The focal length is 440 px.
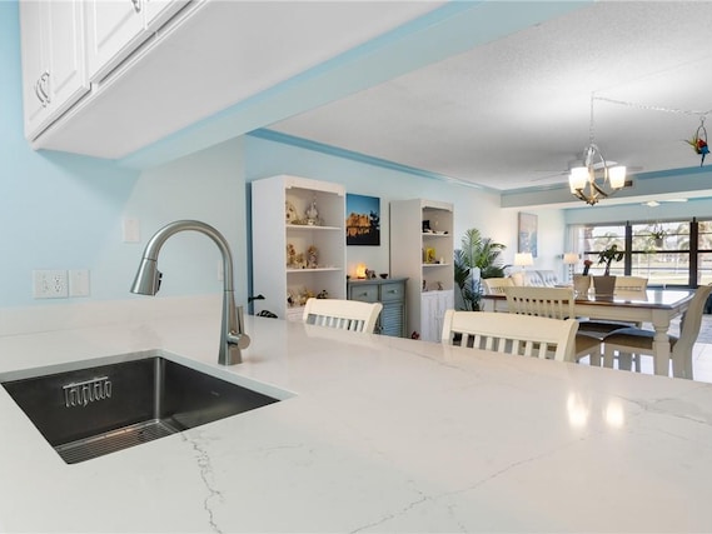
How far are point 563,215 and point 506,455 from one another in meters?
10.2

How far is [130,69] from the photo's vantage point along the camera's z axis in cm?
105

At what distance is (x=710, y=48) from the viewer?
7.71ft

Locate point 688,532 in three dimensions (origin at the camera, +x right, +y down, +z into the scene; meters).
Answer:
(0.35, 0.27, 0.44)

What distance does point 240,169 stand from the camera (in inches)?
98.7

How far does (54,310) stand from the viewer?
1.84m

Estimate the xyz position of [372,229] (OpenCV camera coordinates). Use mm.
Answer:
(182, -414, 4809)

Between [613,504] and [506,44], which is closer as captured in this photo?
[613,504]

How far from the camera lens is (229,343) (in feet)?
3.81

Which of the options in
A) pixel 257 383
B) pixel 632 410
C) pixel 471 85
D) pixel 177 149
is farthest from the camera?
pixel 471 85

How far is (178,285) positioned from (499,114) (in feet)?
8.82

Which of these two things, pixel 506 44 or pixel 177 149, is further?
pixel 506 44

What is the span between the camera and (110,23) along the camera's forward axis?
41.2 inches

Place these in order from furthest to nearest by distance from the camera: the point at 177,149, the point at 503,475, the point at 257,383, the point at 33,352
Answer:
the point at 177,149 → the point at 33,352 → the point at 257,383 → the point at 503,475

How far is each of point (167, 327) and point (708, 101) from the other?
12.8 feet

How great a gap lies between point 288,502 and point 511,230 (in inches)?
302

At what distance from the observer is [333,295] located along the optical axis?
3.88 m

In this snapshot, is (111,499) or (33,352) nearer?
(111,499)

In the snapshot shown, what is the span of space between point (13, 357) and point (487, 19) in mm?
1580

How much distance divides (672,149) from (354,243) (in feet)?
11.5

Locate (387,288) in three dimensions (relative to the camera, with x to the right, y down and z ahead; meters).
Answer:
(0.33, 0.22, 4.50)

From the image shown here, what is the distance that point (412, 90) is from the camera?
9.61ft

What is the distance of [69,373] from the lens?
49.7 inches
